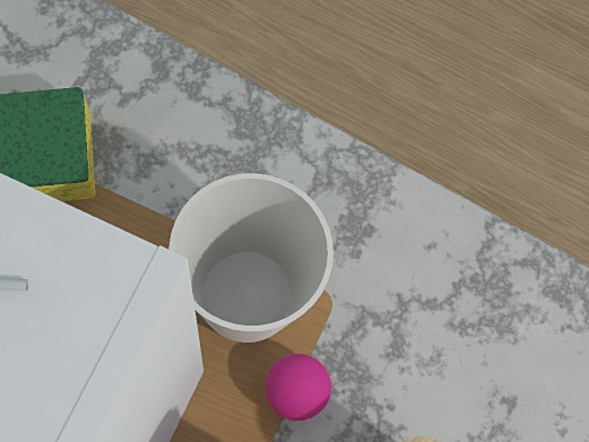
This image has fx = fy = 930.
The distance from the camera to the ball at (x=297, y=387) comes out to 54 cm.
The distance separating the cup at (x=253, y=254) and the point at (x=508, y=14) is roughly 94 cm.
The z-distance from the camera to the cup at (x=253, y=254) is 60 cm.
The point at (x=261, y=230) sits 57 cm from the camera.
